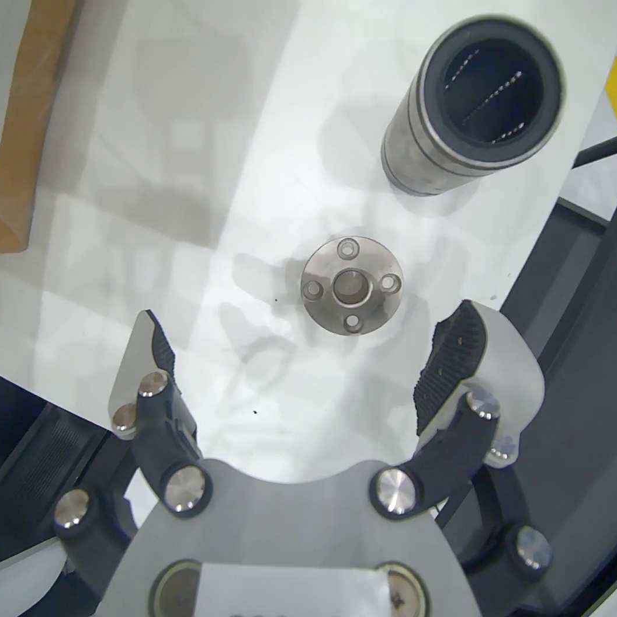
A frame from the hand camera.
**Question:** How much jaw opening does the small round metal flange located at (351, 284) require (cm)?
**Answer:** It measures about 5.6 centimetres.

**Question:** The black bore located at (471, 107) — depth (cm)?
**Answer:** About 12.0 centimetres from the camera.

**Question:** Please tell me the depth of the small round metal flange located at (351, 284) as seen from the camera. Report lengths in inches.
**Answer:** The depth is 6.2 inches.

